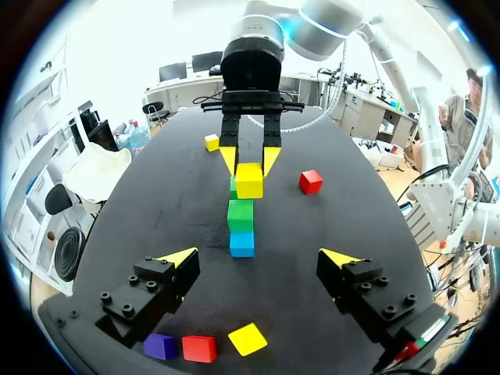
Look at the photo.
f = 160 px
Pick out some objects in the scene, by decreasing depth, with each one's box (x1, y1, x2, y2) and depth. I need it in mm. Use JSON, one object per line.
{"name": "black computer monitor", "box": [159, 62, 187, 82], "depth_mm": 2165}
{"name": "black computer monitor", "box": [192, 52, 223, 72], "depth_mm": 2082}
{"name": "black office chair", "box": [142, 102, 170, 127], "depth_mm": 1634}
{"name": "white storage box", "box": [377, 141, 404, 168], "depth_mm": 1619}
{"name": "white storage box", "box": [352, 138, 383, 167], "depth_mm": 1577}
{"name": "plastic water bottle", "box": [129, 121, 150, 155], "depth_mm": 1511}
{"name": "red cube", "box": [299, 170, 323, 195], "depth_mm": 278}
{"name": "green cube", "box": [230, 176, 238, 200], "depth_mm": 226}
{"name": "blue cube", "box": [230, 231, 255, 257], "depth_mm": 198}
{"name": "green cube", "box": [227, 200, 253, 232], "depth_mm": 197}

